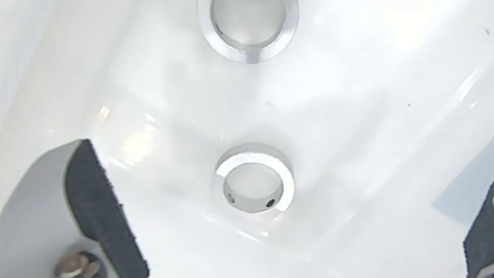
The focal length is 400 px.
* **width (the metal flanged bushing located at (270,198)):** 5 cm
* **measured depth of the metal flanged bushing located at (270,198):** 24 cm
